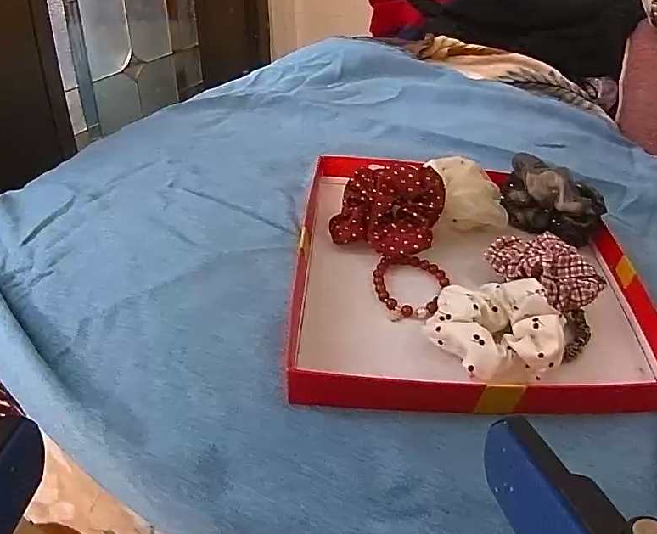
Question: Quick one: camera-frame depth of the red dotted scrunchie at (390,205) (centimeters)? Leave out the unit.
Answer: 37.8

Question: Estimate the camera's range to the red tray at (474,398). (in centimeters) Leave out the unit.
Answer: 28.2

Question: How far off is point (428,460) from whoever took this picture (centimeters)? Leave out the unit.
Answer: 26.7

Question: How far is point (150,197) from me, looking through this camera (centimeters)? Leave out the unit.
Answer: 47.0

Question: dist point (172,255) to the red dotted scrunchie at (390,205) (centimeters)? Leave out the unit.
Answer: 17.4

